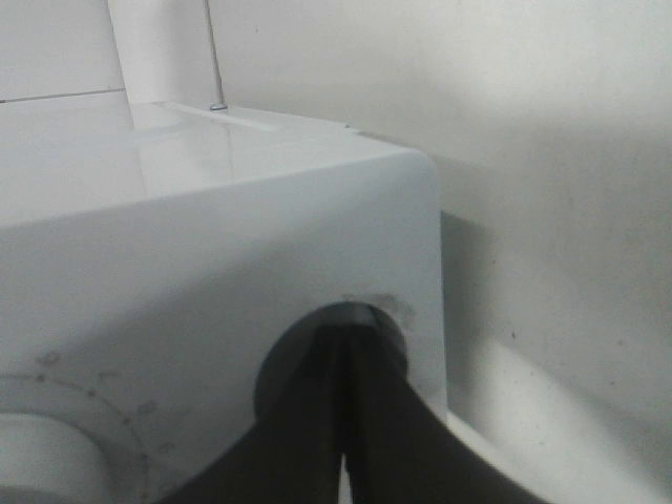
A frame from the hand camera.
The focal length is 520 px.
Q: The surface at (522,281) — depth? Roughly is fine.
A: Roughly 12 centimeters from the viewpoint.
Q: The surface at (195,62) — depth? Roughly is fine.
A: Roughly 39 centimeters from the viewpoint.
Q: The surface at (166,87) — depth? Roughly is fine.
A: Roughly 52 centimeters from the viewpoint.
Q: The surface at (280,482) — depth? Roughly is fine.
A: Roughly 6 centimeters from the viewpoint.
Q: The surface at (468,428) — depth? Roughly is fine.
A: Roughly 15 centimeters from the viewpoint.
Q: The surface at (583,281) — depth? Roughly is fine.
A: Roughly 10 centimeters from the viewpoint.
